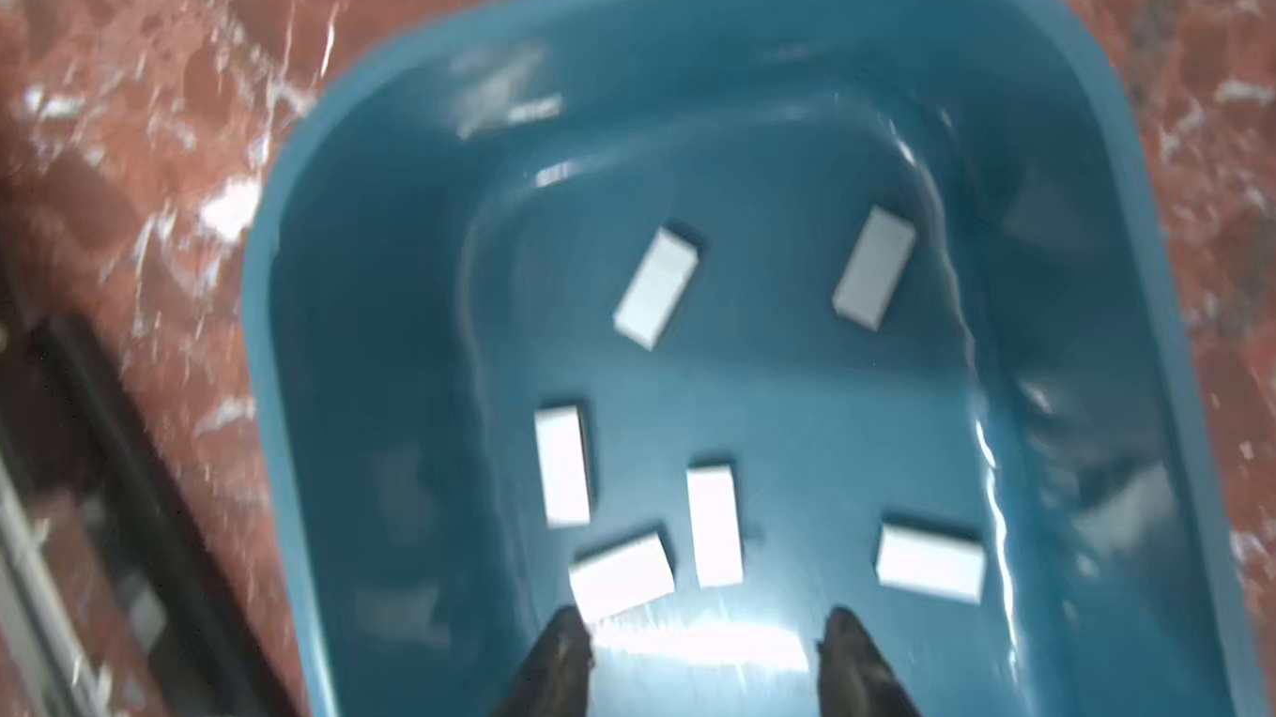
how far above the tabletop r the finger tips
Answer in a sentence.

The fingertips are 86 millimeters off the tabletop.

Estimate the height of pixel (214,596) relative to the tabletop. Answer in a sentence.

Measured up from the tabletop, pixel (214,596) is at 0 millimeters.

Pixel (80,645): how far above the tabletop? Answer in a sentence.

Measured up from the tabletop, pixel (80,645) is at 29 millimeters.

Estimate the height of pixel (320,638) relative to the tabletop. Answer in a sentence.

Measured up from the tabletop, pixel (320,638) is at 67 millimeters.

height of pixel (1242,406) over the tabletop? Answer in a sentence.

Relative to the tabletop, the height of pixel (1242,406) is 0 millimeters.

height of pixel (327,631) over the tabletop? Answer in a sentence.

Relative to the tabletop, the height of pixel (327,631) is 66 millimeters.

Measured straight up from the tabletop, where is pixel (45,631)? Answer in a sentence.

Relative to the tabletop, the height of pixel (45,631) is 30 millimeters.

